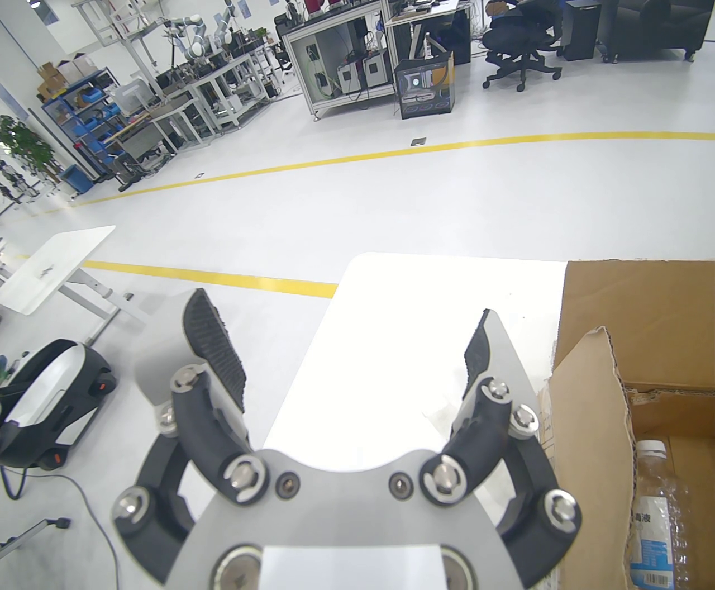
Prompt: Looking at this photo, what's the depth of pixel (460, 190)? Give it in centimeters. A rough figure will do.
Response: It's 167 cm away.

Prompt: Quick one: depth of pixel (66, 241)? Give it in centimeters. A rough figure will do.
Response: It's 148 cm away.

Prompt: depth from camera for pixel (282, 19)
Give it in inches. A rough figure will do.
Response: About 186 in.

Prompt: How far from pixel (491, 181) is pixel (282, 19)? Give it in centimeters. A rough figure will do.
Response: About 592 cm, straight-line.

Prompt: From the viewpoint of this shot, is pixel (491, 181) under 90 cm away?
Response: no

